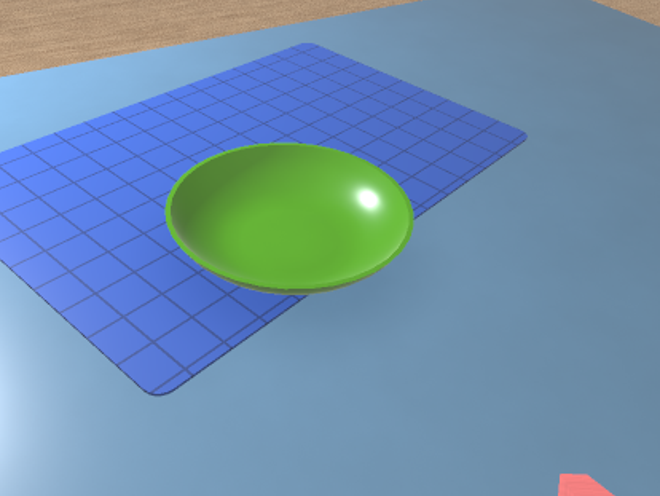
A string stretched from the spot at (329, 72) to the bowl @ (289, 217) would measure 24 cm.
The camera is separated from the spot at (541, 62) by 66 cm.
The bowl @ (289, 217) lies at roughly 42 cm from the camera.
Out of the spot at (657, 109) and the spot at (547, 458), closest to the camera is the spot at (547, 458).
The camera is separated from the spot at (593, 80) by 64 cm.
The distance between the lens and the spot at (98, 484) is 27 cm.
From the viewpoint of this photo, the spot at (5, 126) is 49 cm away.
